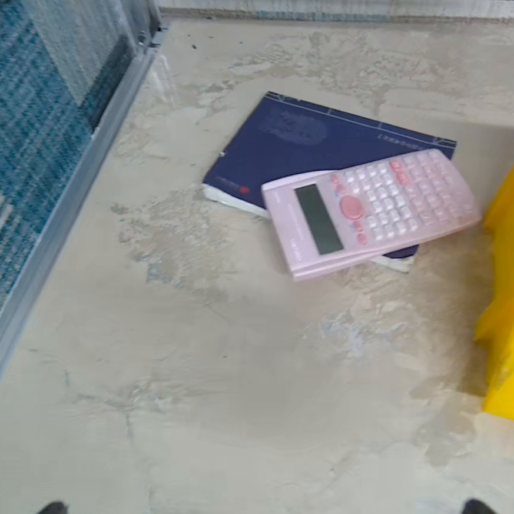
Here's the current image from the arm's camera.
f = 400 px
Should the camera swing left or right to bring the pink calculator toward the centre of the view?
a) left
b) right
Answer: b
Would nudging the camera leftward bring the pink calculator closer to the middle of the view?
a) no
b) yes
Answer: a
